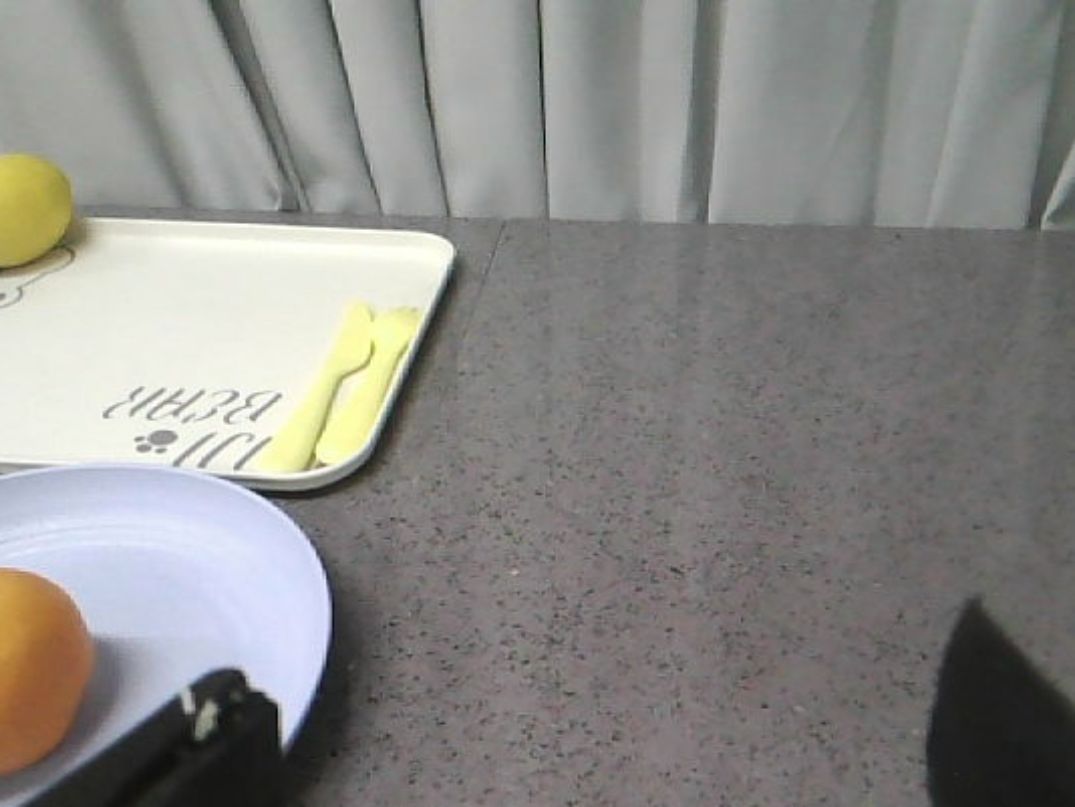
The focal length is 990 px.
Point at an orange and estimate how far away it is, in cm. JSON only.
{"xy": [17, 653], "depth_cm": 31.0}
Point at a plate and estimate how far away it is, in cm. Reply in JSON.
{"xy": [188, 572], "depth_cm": 40.4}
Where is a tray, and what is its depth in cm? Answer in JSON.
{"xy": [162, 343], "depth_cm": 56.0}
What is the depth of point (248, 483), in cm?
45.0
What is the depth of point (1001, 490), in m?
0.45
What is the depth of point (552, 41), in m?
0.63
